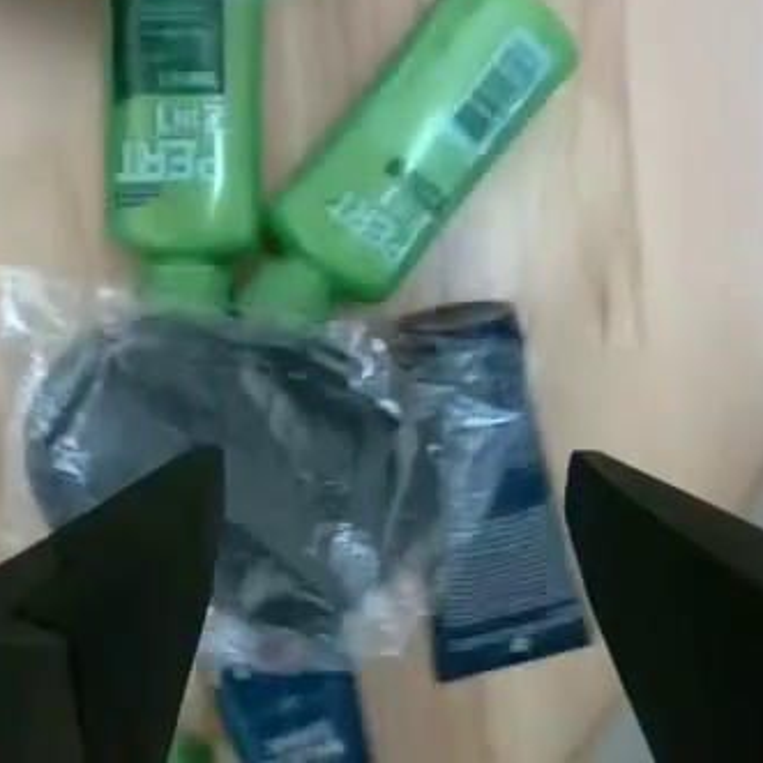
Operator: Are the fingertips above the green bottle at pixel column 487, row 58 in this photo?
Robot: no
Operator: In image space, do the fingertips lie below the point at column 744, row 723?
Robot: no
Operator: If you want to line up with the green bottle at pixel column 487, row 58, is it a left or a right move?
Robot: right
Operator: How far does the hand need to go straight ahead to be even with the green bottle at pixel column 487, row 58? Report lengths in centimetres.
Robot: about 9.0 cm
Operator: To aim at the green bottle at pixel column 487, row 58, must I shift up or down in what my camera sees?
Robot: up
